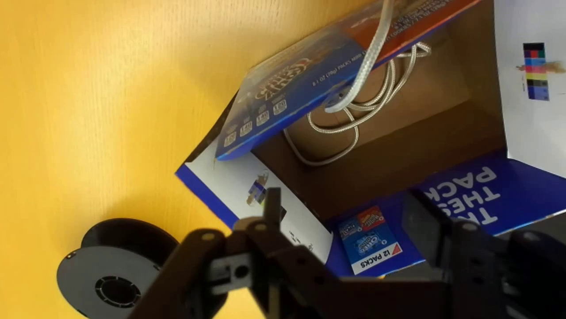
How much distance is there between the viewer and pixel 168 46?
41.1 centimetres

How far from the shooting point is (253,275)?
0.296 ft

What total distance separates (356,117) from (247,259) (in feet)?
1.176

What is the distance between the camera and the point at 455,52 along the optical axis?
38.2 cm

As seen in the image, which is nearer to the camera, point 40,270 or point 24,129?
point 24,129

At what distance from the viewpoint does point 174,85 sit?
435mm

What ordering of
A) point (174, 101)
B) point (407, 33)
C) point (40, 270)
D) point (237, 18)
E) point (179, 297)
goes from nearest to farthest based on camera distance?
point (179, 297) < point (407, 33) < point (237, 18) < point (174, 101) < point (40, 270)

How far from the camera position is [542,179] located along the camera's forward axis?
0.255 m

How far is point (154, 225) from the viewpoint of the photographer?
55.2 centimetres

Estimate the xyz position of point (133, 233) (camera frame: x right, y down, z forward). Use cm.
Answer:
(-25.0, 11.9, 53.7)

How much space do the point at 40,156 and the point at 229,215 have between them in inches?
16.53

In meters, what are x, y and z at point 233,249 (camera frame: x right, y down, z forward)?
(-0.018, 0.030, 0.112)

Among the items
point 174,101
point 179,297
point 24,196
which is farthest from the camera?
point 24,196

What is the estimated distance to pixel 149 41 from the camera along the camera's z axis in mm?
410

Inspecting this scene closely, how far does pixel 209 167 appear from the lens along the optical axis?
0.247 meters

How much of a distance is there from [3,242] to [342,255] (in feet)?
2.087

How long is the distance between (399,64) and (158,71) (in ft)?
1.007

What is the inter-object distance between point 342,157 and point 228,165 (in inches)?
8.78

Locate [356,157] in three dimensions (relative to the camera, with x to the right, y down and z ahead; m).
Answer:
(0.095, -0.006, 0.431)

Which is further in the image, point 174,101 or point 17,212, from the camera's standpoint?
point 17,212

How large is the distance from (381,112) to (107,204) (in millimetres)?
454

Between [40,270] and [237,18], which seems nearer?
[237,18]

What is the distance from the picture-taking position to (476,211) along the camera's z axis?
0.862 feet
